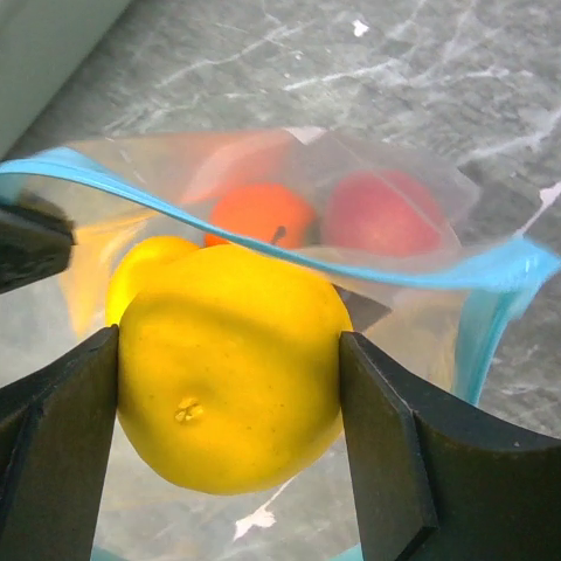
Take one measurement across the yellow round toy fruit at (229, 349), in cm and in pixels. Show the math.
Physical span ≈ 6.9 cm
Edge pixels: (229, 242), (229, 494)
Span in the image = 494 - 242 = 252 px
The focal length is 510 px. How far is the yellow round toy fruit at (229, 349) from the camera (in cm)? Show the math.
Depth = focal length · physical span / span in the image = 510 · 6.9 / 252 = 14.0 cm
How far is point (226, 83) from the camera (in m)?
0.39
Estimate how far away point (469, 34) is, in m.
0.35
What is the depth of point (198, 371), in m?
0.13
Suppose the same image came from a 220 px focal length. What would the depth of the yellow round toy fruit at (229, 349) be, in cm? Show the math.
Depth = focal length · physical span / span in the image = 220 · 6.9 / 252 = 6.0 cm
